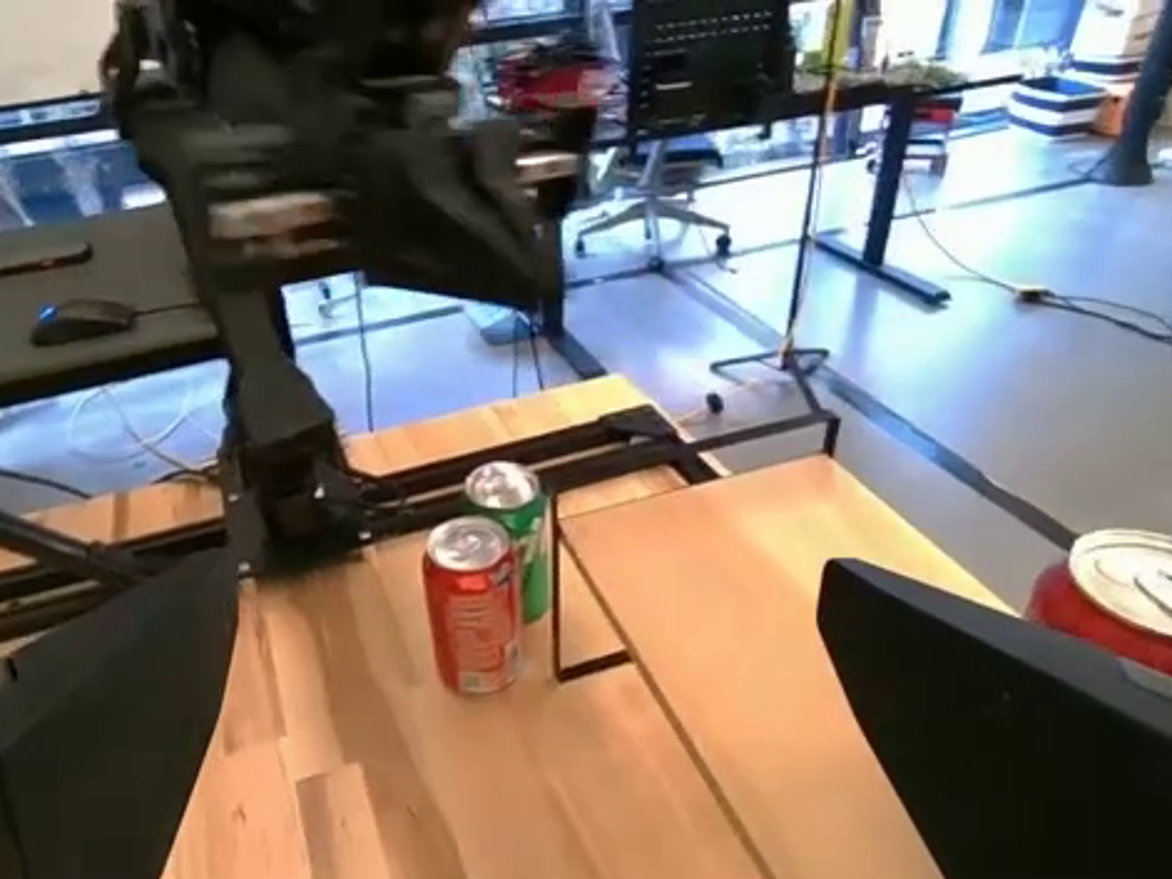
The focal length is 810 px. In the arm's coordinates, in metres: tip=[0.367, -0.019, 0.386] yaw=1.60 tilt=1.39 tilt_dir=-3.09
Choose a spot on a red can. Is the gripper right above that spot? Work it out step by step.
Red can: pixel (1145, 596)
Going straight down, the gripper lands: below the picture
Error right in the picture ≈ 0.198 m
Error up in the picture ≈ 0.116 m
Picture right, in the arm's axes = (cos(yaw), sin(yaw)) = (cos(1.60), sin(1.60)) = (-0.029, 1.000)
Picture up, in the arm's axes = (-sin(yaw), cos(yaw)) = (-1.000, -0.029)
Move = error right × picture right + error up × picture up = 0.198 × (-0.029, 1.000) + 0.116 × (-1.000, -0.029) = (-0.122, 0.195) m
New position = tip + move = (0.367, -0.019) + (-0.122, 0.195) = (0.245, 0.176) m
Length of the move = √((-0.122)² + 0.195²) = 0.230 m
Lined up (within 0.02 m)? 0.230 ≥ 0.02, so no
